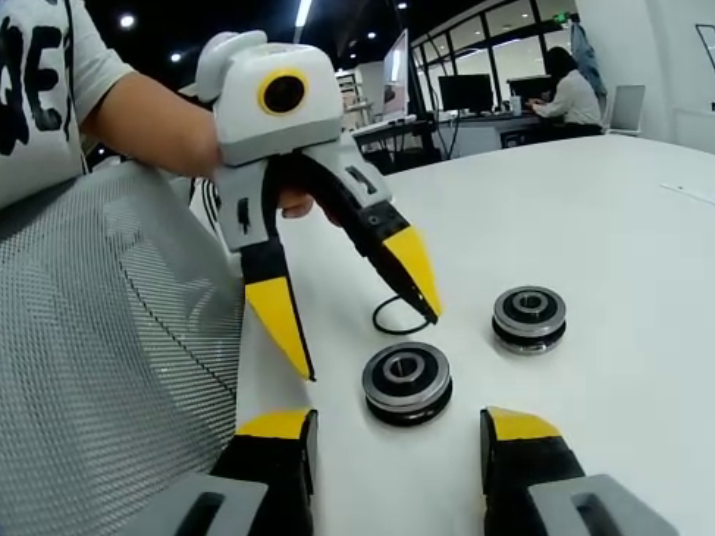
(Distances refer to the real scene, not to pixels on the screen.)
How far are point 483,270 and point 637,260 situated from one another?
5.39 inches

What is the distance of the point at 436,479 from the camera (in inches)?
4.01

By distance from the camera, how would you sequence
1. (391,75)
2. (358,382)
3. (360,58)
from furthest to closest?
1. (360,58)
2. (391,75)
3. (358,382)

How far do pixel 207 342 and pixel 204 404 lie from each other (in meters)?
0.054

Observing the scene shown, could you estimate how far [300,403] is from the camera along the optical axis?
0.160 meters

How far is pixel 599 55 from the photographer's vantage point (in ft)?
4.552

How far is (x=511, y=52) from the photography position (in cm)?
287.8

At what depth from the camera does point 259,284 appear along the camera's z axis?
0.140 metres

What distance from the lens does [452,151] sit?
7.561 feet

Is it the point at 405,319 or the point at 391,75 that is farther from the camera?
the point at 391,75

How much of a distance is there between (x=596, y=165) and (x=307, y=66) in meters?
0.564

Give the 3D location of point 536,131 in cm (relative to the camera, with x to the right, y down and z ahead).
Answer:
(124.9, -98.1, 179.0)

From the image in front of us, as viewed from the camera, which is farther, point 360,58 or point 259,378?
point 360,58

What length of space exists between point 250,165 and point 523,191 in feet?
1.188

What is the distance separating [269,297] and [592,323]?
0.179m

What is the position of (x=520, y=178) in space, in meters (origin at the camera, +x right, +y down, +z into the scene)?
(0.261, -0.146, 0.439)

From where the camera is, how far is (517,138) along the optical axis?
183.9 centimetres

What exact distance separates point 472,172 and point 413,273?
0.460 m

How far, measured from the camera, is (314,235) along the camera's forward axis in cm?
41.1

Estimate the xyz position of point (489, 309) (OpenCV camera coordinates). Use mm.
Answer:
(86, 27, 188)

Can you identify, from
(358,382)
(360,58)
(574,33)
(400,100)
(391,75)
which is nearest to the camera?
(358,382)

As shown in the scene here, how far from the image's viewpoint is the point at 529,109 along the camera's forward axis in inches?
77.71

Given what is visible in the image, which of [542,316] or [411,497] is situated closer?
[411,497]
